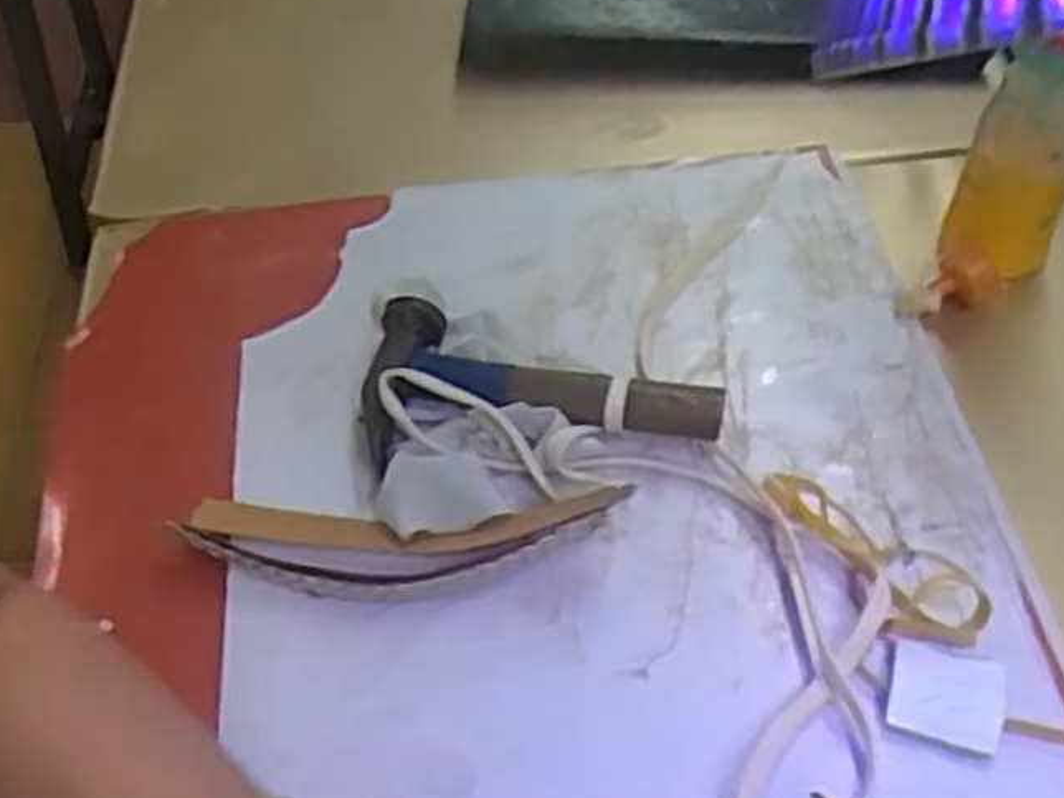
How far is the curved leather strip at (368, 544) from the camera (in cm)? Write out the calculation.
Edges: (170, 527), (607, 512)
Actual span: about 17.8 cm
Apparent span = sqrt((607 - 170)^2 + (527 - 512)^2) = 437 px
Focal length: about 1170 px
Depth = focal length * actual span / apparent span = 1170 * 17.8 / 437 = 47.7 cm
